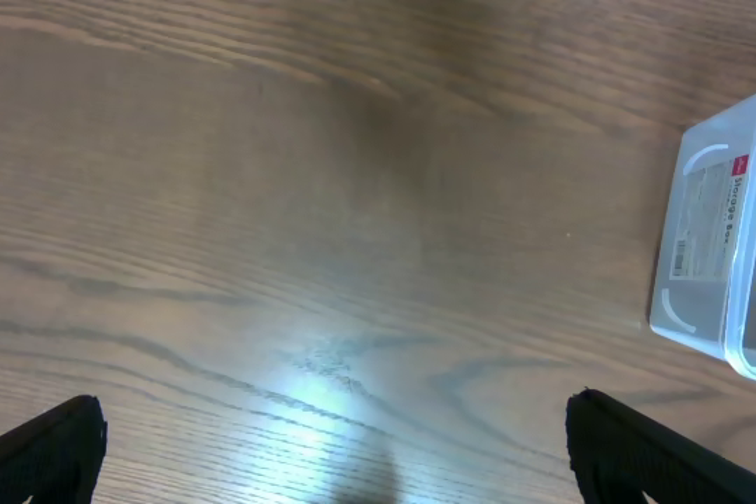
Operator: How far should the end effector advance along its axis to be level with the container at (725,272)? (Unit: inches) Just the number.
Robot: 6.0
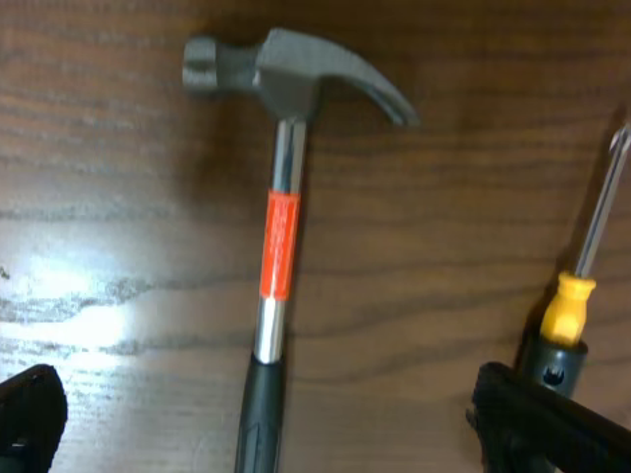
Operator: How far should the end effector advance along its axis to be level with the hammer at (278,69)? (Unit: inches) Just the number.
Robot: 2.1
